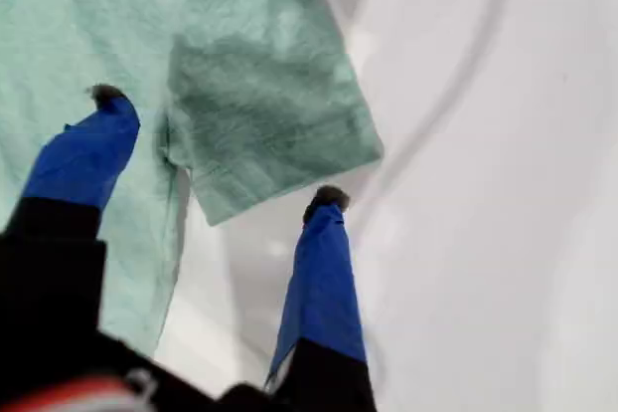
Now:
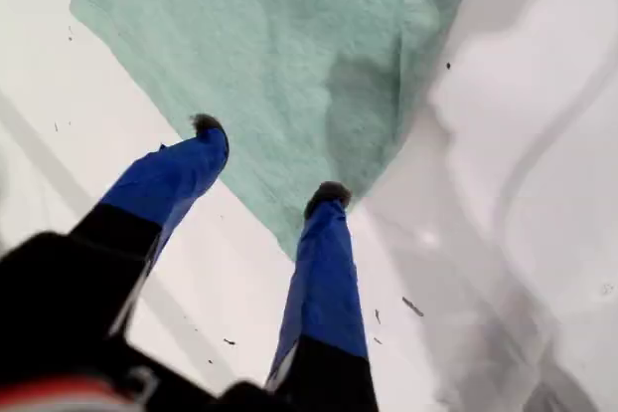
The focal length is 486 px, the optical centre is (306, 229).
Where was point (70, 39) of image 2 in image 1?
out of view
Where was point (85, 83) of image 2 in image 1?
out of view
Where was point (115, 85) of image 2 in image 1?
out of view
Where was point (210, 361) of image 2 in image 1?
out of view
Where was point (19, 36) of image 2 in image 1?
out of view
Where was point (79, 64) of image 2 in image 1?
out of view
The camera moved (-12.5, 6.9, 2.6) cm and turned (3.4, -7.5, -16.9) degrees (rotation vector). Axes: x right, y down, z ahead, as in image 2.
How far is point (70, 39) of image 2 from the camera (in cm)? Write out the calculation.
Match in image 1: out of view, so can't triangulate
Depth: about 38.8 cm
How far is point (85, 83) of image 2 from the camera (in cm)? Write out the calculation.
Match in image 1: out of view, so can't triangulate
Depth: about 39.1 cm
